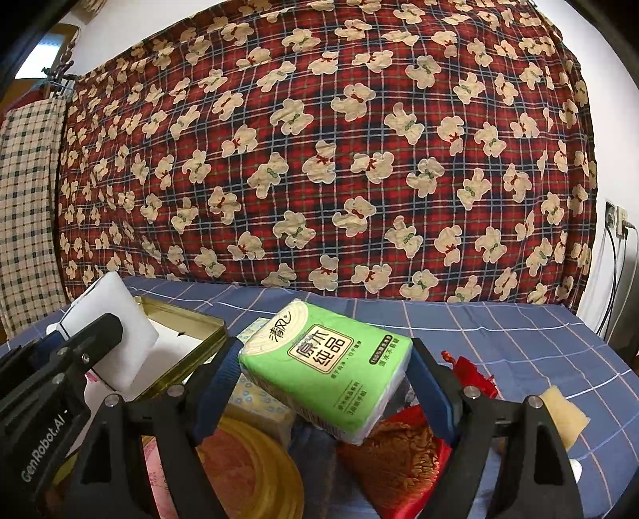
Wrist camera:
Can you tell how far the red pouch at pixel (403, 443) is from the camera? Roughly is fine.
Answer: 11 cm
Which of the blue checked tablecloth at pixel (499, 331) and the green tissue pack at pixel (326, 367) is at the front, depth-wise?
Answer: The green tissue pack
Which is closer to where the photo was taken from, the round yellow lid at pixel (256, 471) or point (336, 159)?
Answer: The round yellow lid at pixel (256, 471)
Let me check the distance from the green tissue pack at pixel (326, 367) to point (310, 463). Roughly is fine.
Answer: 12 cm
Depth ordering question: point (197, 230) in front of point (310, 463) relative to the camera? Return a boolean.
Answer: False
